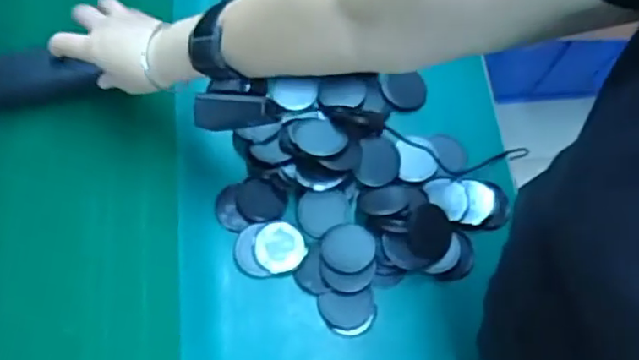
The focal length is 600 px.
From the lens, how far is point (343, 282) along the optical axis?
55.5 cm

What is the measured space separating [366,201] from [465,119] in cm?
15.3

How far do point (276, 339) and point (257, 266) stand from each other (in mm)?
69

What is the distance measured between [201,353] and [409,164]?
0.899 feet

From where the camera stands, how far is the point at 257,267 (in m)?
0.563

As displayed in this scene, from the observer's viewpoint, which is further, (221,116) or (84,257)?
(84,257)

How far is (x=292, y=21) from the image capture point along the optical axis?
40.1 centimetres

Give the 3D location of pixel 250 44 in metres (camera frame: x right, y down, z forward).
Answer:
(-0.050, -0.099, 0.436)

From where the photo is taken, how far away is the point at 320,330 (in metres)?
0.552

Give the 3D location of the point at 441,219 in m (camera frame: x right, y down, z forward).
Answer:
(0.119, 0.038, 0.583)

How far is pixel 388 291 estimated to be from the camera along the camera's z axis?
566mm

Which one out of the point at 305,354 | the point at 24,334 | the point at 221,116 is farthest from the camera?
the point at 24,334

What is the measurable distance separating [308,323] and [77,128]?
0.324 meters

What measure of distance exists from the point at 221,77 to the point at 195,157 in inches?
7.83

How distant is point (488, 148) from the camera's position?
655mm

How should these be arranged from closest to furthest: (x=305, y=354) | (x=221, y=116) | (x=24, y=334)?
(x=221, y=116), (x=305, y=354), (x=24, y=334)

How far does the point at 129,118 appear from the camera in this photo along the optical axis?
0.650 m

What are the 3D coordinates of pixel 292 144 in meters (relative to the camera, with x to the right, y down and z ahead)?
(-0.027, -0.034, 0.585)

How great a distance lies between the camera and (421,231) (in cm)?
56.9

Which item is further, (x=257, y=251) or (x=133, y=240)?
(x=133, y=240)

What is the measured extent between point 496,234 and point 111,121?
1.387 feet

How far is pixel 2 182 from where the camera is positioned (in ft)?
2.075

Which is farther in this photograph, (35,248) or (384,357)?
(35,248)
